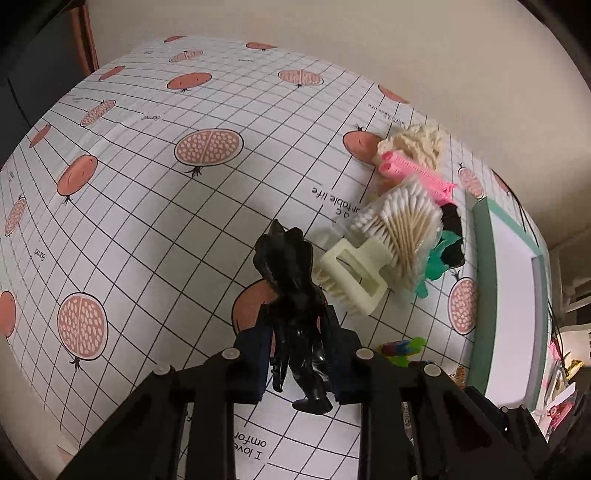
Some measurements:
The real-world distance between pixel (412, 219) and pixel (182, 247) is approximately 7.2 inches.
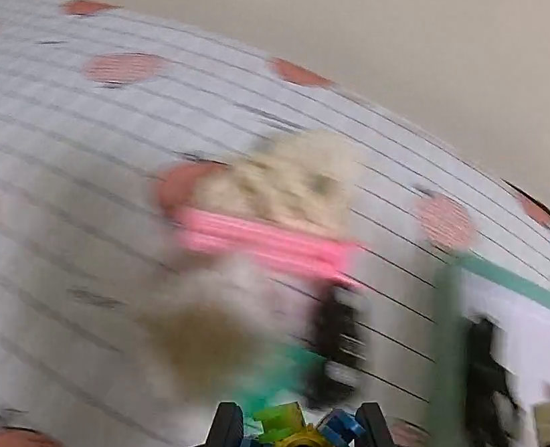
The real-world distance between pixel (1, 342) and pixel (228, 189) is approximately 6.3 inches.
